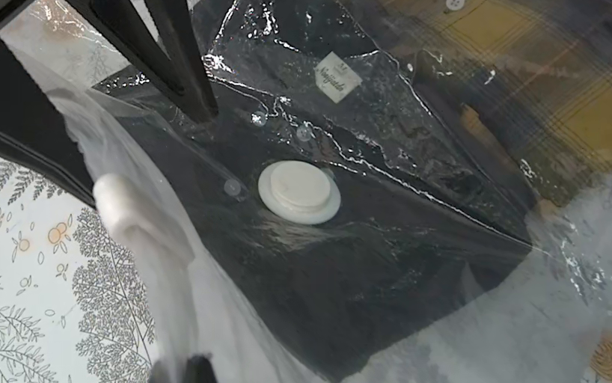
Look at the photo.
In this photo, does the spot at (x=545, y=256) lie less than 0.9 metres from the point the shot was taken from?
yes

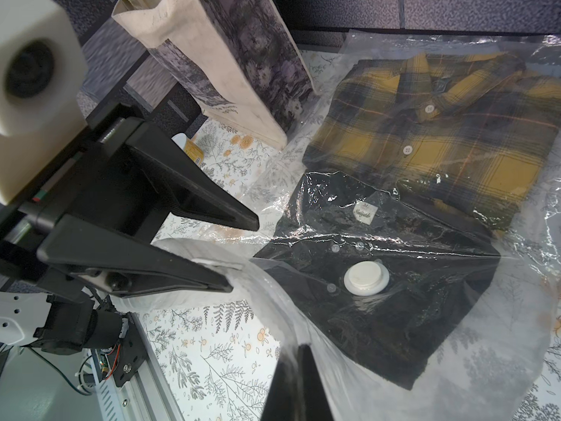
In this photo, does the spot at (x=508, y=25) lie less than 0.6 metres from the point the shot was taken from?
yes

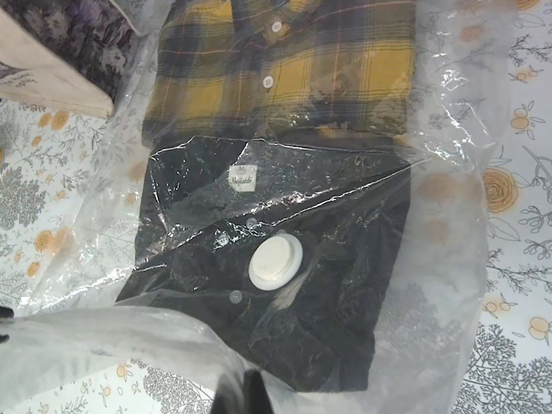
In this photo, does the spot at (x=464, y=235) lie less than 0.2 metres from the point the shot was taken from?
no

